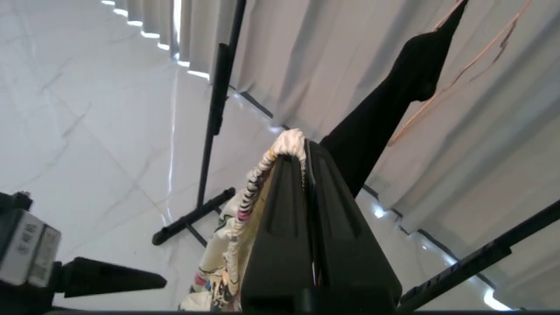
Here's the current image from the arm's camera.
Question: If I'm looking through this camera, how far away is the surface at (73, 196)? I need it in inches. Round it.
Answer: 43 inches

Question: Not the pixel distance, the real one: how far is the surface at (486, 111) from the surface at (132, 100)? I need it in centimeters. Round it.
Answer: 168 centimeters

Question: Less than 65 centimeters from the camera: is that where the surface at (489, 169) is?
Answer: No

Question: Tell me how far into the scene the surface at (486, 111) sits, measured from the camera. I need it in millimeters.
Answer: 1034 millimeters

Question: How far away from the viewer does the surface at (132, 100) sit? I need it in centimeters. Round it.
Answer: 158 centimeters

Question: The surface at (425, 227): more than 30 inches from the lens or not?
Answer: Yes

